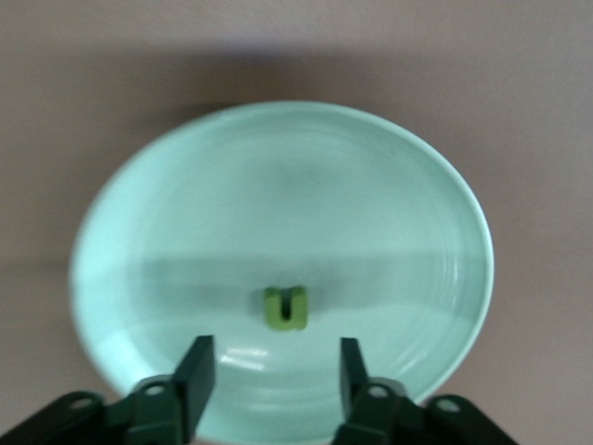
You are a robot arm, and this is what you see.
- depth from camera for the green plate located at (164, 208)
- I'd say 17.8 centimetres.
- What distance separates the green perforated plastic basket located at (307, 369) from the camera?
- This photo doesn't show any green perforated plastic basket.
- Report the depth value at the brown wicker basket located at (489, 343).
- I can't find the brown wicker basket in this picture.
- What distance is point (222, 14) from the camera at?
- I'd say 15.1 centimetres.
